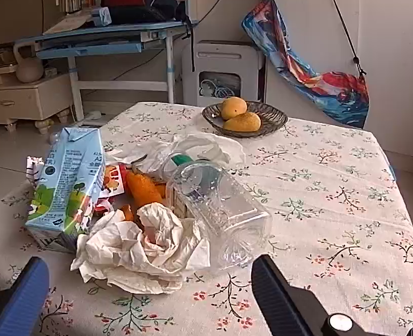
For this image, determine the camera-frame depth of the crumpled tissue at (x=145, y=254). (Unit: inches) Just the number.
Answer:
8.8
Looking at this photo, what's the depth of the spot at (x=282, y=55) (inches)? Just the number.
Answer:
47.9
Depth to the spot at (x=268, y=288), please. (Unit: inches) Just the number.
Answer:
3.8
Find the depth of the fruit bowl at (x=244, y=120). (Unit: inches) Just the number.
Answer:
19.8
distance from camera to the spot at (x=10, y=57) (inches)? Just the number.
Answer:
59.0
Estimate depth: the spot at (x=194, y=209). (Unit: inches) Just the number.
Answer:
10.1
